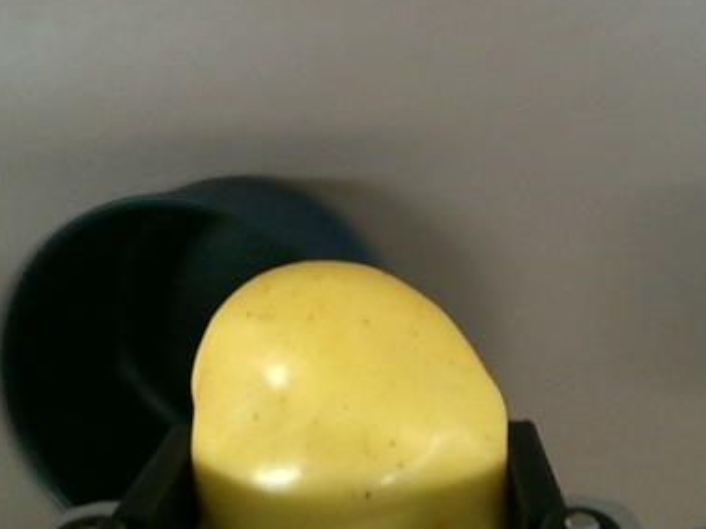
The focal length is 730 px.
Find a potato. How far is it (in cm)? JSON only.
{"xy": [344, 438], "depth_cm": 13.1}
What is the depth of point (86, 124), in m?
0.376
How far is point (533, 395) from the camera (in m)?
0.362
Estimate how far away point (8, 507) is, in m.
0.426
